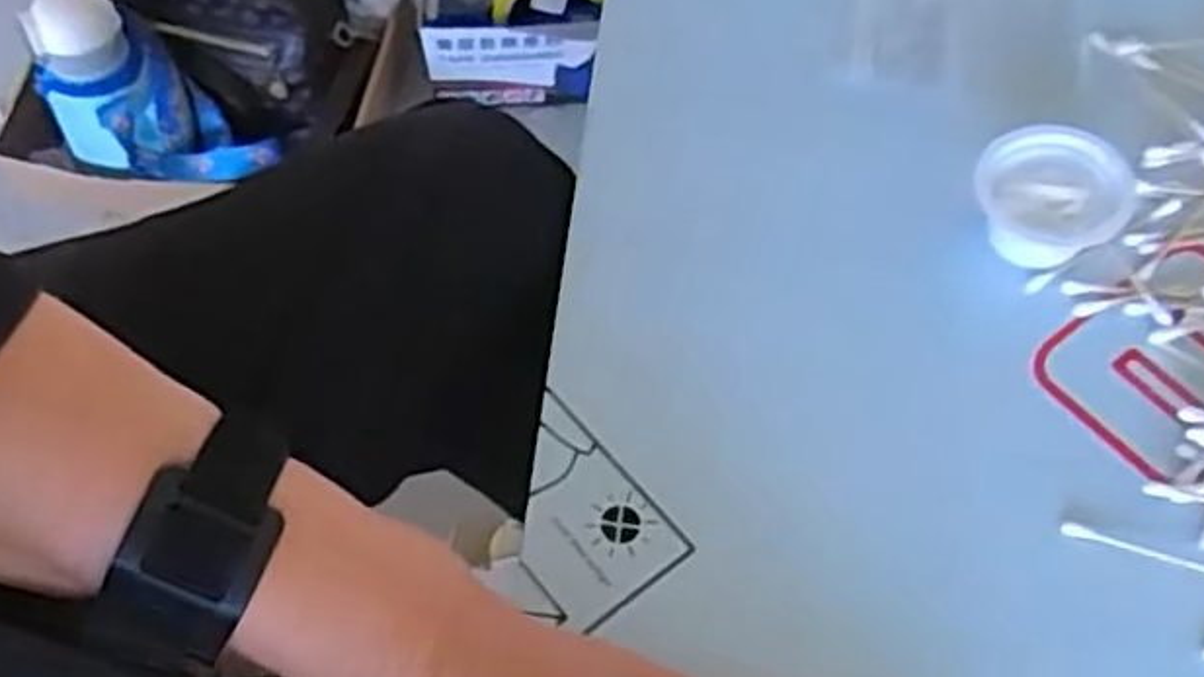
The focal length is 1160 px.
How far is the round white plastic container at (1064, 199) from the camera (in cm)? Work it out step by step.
Edge pixels: (974, 198), (1137, 198)
Real size ≈ 6.1 cm
Size in the image = 1137 - 974 = 163 px
Distance from the camera = focal length * real size / size in the image = 1160 * 6.1 / 163 = 43.4 cm
